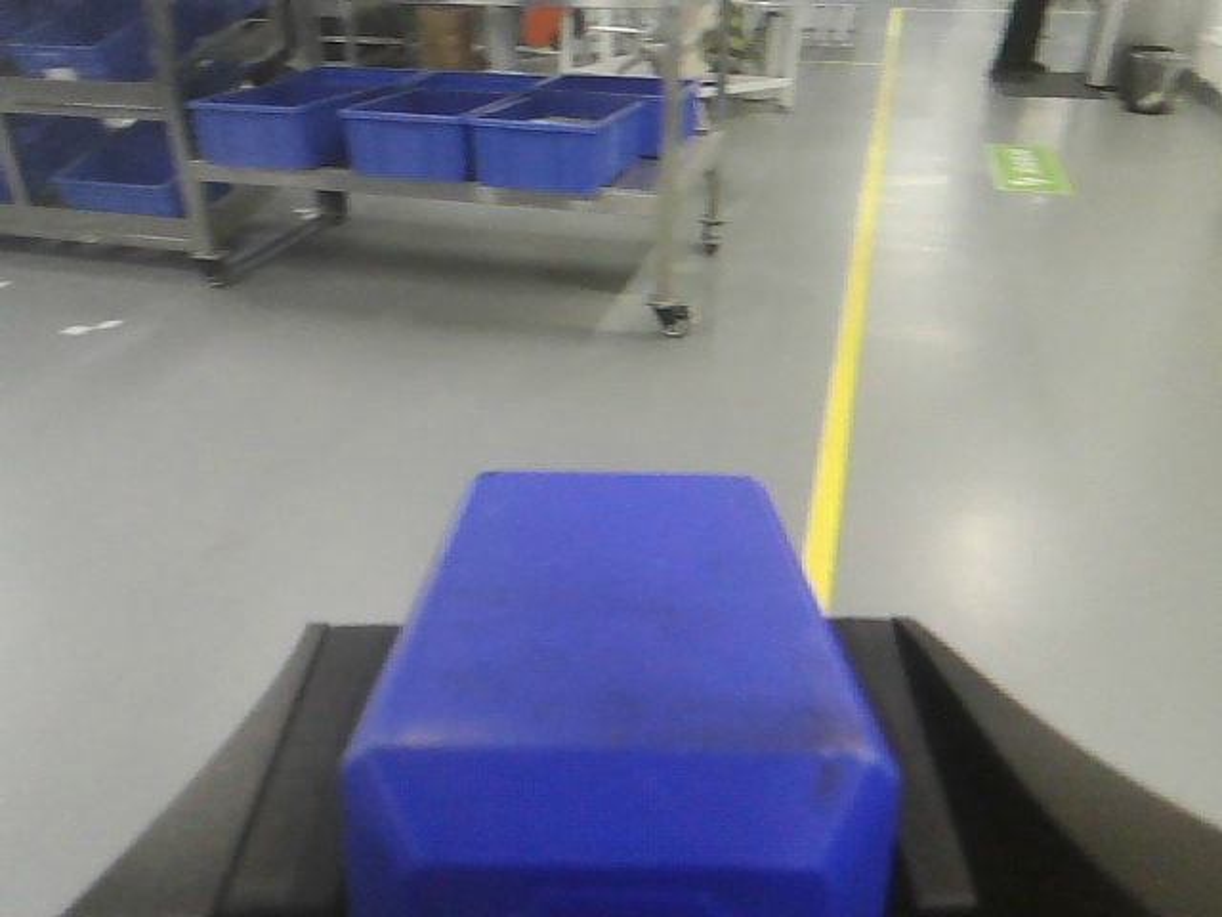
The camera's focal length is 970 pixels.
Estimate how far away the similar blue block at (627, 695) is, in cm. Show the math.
Real size ~ 4.1 cm
Endpoints: (371, 695), (862, 695)
Size in the image = 862 - 371 = 491 px
Distance = focal length * real size / size in the image = 970 * 4.1 / 491 = 8.1 cm
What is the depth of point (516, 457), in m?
2.087
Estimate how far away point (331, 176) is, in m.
2.631
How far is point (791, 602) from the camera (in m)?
0.095
